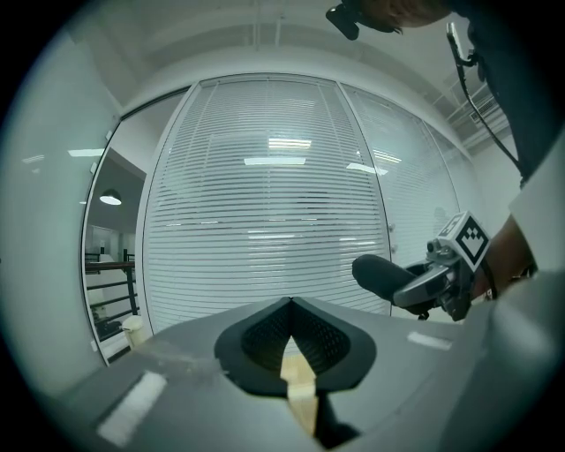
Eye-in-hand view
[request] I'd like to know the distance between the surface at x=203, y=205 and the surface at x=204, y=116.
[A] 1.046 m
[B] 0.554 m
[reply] B
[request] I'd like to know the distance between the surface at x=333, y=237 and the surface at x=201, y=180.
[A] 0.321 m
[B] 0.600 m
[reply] B
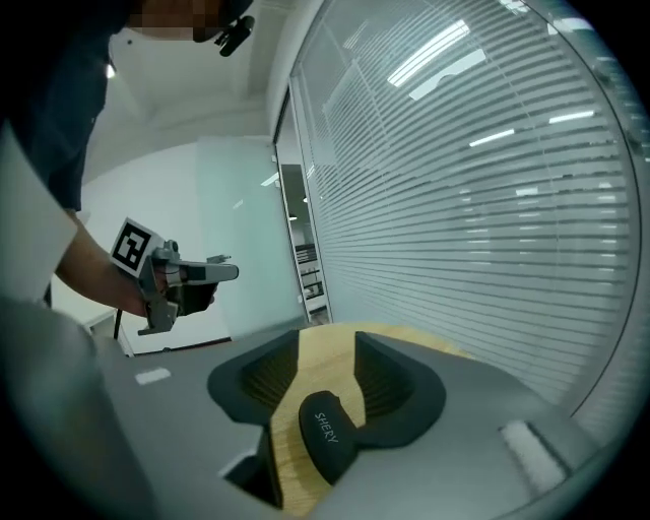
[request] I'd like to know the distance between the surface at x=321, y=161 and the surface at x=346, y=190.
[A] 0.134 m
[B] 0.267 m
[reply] B
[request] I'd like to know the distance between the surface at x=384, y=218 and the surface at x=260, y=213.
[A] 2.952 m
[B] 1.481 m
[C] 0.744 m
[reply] B
